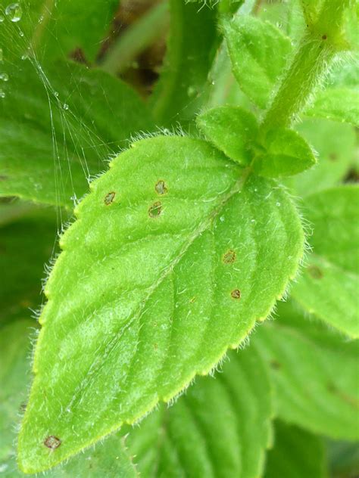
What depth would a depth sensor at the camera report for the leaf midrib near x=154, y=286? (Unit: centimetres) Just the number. 10.4
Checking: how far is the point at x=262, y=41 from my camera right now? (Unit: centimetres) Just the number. 11.6
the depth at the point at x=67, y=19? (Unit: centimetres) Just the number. 11.5
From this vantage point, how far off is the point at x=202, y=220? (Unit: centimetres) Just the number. 11.0
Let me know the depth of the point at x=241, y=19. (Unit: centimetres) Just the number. 11.5
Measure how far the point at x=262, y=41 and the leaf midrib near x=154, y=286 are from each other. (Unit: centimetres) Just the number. 3.8
